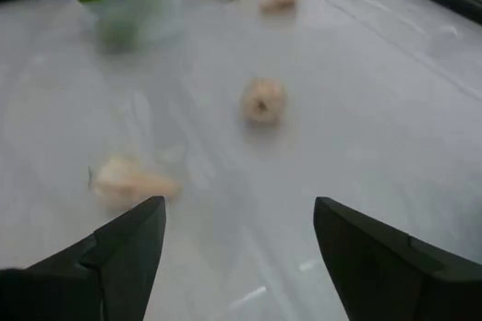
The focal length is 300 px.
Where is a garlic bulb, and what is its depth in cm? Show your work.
Position in the image: (124, 185)
Edges: (122, 208), (143, 171)
Apparent size = √((143 - 122)² + (208 - 171)²) = 43 px
Actual size ≈ 3.2 cm
Depth = focal length · actual size / apparent size = 300 · 3.2 / 43 = 22.3 cm
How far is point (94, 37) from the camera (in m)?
0.40
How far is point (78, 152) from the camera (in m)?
0.28
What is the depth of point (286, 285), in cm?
20.3
